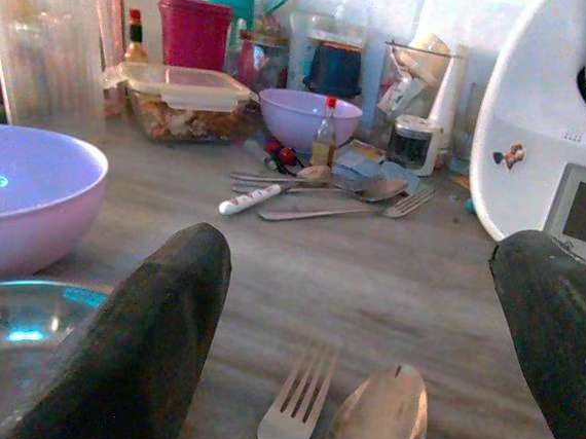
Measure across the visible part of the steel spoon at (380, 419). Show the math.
Physical size ≈ 4.5 cm
Endpoints: (331, 419), (427, 419)
Size in the image = 427 - 331 = 96 px
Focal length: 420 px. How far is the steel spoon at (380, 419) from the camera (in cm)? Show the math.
Distance from the camera = focal length * physical size / size in the image = 420 * 4.5 / 96 = 19.7 cm
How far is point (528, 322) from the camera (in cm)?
8.1
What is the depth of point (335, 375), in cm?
21.9
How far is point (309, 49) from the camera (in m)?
0.640
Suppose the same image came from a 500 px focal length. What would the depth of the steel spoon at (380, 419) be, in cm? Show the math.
Distance from the camera = focal length * physical size / size in the image = 500 * 4.5 / 96 = 23.4 cm
